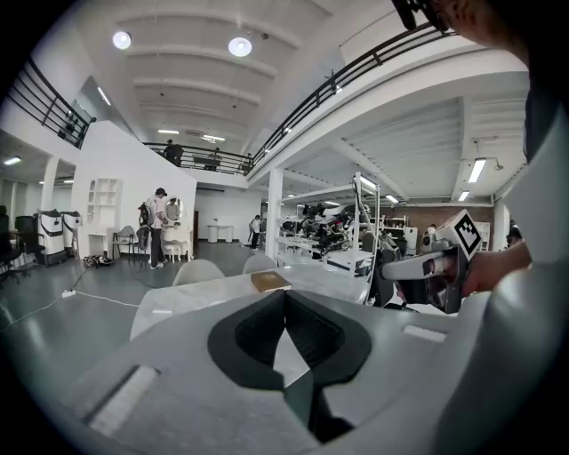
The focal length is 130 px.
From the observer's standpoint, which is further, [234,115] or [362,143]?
[234,115]

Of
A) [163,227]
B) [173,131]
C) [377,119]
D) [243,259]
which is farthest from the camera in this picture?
[173,131]

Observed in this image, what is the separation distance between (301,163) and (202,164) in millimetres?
4304

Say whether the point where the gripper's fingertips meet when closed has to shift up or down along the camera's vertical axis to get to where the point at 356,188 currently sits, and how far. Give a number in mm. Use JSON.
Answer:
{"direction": "up", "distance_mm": 465}

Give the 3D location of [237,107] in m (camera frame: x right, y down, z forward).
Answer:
(-2.107, -5.439, 4.873)

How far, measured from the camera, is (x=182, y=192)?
9.626ft

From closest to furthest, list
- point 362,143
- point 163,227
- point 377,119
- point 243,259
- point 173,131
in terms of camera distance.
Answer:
1. point 377,119
2. point 362,143
3. point 163,227
4. point 243,259
5. point 173,131

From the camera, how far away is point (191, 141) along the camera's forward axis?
6197 millimetres

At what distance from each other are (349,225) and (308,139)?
161.3cm

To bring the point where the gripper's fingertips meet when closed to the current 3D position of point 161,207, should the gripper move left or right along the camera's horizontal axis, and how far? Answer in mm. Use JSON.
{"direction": "left", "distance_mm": 3035}

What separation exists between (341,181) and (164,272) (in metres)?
5.538

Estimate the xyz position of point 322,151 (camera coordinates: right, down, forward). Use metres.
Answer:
(0.857, -1.613, 2.668)

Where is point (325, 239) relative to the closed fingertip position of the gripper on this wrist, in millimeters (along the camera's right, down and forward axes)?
(601, 157, 1748)

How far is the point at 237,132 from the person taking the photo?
6783 mm

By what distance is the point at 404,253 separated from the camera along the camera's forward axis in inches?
168.61

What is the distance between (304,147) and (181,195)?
3.138 m

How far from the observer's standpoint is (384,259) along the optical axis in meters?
1.235

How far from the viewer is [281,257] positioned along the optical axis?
3.081 m

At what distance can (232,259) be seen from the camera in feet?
11.726

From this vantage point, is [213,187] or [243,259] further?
[213,187]

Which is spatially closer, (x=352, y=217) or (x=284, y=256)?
(x=352, y=217)

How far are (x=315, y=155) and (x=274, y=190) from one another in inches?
50.27

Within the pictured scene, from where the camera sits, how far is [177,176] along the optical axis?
111.13 inches

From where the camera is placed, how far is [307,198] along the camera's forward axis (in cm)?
256.4

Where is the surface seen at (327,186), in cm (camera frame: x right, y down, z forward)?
(164.6, -143.7, 473.5)

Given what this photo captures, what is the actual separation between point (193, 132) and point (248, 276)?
885.7 centimetres

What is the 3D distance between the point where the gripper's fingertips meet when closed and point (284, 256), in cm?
315.2
